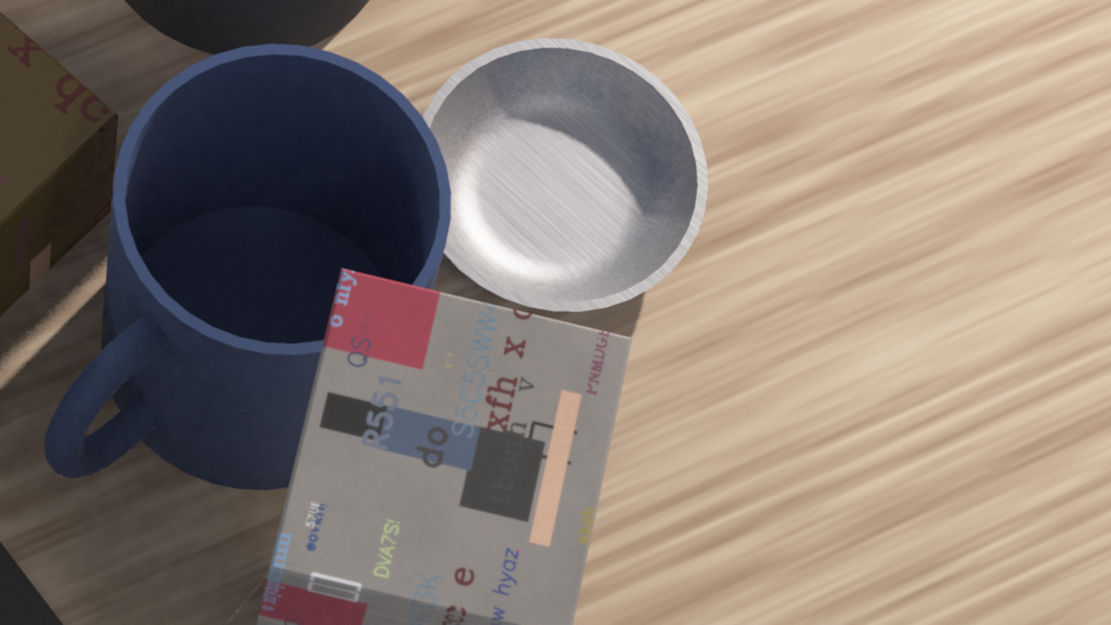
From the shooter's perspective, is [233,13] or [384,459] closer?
[384,459]

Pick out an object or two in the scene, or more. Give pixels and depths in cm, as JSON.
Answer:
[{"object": "bowl", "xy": [567, 174], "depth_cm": 114.8}]

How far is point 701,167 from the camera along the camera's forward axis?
3.738ft

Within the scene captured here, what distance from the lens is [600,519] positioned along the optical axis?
1.11 metres

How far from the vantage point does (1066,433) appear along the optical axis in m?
1.14

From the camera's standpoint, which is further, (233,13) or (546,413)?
(233,13)

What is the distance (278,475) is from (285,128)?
0.316 feet

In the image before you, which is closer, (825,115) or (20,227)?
(20,227)

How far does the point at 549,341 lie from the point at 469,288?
242 millimetres

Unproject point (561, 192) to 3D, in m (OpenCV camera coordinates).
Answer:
(0.002, -0.035, 1.146)

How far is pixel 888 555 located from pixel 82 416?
24.4 centimetres

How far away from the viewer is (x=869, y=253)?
1156mm

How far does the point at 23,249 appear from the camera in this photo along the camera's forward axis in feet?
3.55

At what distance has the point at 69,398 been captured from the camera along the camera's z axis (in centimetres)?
101.9

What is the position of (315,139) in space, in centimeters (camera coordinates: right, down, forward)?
(-6.6, -4.8, 108.4)

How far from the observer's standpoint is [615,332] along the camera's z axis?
1.14 m

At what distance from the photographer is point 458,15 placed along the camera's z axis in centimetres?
116.7

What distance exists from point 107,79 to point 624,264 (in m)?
0.16
